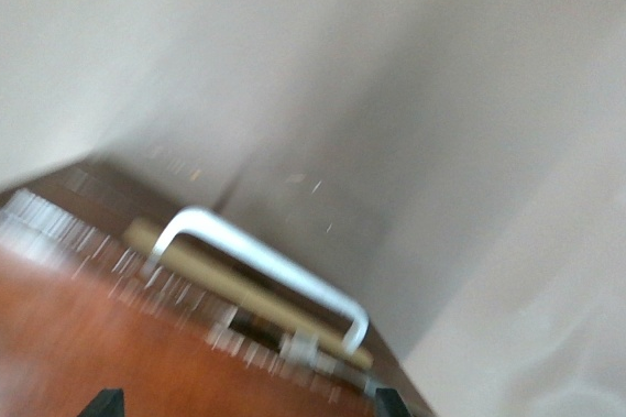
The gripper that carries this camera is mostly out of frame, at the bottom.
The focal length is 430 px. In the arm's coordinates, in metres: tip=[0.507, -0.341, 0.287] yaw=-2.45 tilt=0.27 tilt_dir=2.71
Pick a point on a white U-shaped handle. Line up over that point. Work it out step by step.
White U-shaped handle: at (194, 221)
Spot straight below the gripper: (232, 207)
Gap right in the picture ≈ -0.026 m
Gap up in the picture ≈ 0.034 m (measured in the arm's xy plane; from this camera angle, the point appears below the landing spot)
Picture right, in the arm's axes = (cos(yaw), sin(yaw)) = (cos(-2.45), sin(-2.45)) = (-0.770, -0.638)
Picture up, in the arm's axes = (-sin(yaw), cos(yaw)) = (0.638, -0.770)
Move = gap right · picture right + gap up · picture up = -0.026 · (-0.770, -0.638) + 0.034 · (0.638, -0.770) = (0.042, -0.010) m
New position = tip + move = (0.507, -0.341) + (0.042, -0.010) = (0.549, -0.351) m
Distance to move = √(0.042² + (-0.010)²) = 0.043 m
Lined up already (within 0.02 m)? 0.043 ≥ 0.02, so no
